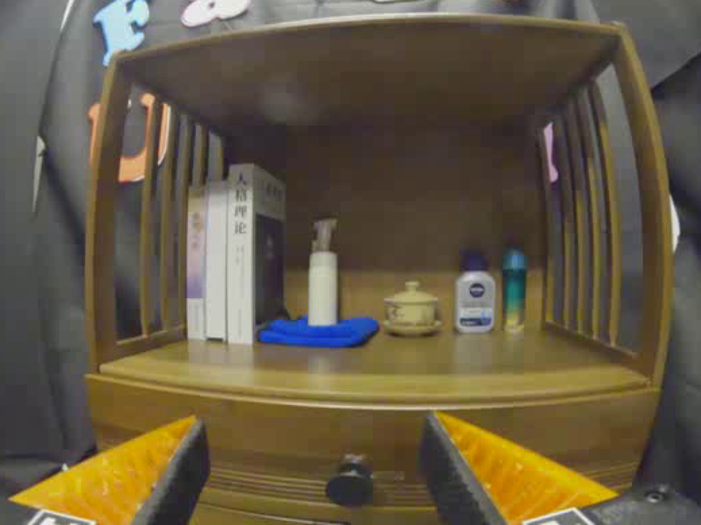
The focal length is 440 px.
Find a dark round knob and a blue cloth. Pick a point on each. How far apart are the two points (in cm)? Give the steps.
Dark round knob: pixel (353, 482), depth ≈ 28.2 cm
Blue cloth: pixel (287, 334), depth ≈ 55.7 cm
Difference in the image plane ≈ 10.2 cm
Depth difference = 55.7 − 28.2 = 27.5 cm
Distance = √(difference in the image plane² + depth difference²) = √(10.2² + 27.5²) = 29.3 cm
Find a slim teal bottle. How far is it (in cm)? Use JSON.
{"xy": [515, 266], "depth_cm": 62.0}
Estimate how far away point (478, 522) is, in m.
0.081
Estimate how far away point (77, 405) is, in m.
1.046
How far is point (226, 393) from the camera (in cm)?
35.3
